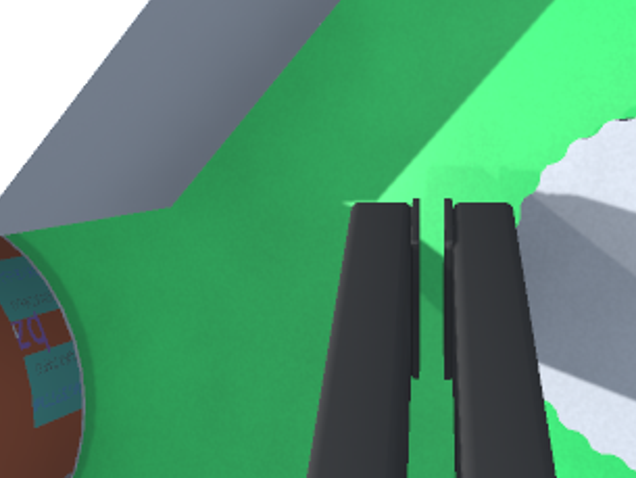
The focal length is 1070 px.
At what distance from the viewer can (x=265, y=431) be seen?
20.8 centimetres

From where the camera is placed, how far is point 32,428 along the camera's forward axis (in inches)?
8.10

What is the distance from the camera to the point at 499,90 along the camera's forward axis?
18.0cm

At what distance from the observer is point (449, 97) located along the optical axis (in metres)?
0.18
